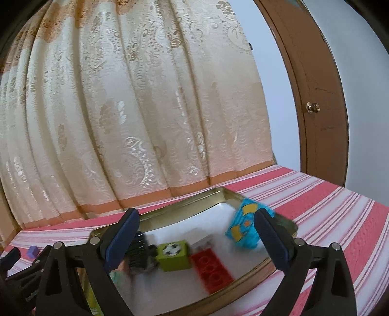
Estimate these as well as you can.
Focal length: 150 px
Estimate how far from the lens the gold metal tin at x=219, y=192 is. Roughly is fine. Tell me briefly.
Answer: I'd estimate 0.31 meters.
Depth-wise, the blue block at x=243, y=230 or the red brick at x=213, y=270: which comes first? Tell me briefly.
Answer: It looks like the red brick is nearer.
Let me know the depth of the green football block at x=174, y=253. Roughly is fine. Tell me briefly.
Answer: Roughly 0.17 meters.
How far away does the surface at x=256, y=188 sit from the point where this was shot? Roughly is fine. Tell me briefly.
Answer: I'd estimate 0.37 meters.
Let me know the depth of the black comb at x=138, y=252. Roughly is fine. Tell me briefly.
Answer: Its depth is about 0.17 meters.
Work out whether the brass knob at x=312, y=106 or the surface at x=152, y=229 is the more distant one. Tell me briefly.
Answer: That would be the brass knob at x=312, y=106.
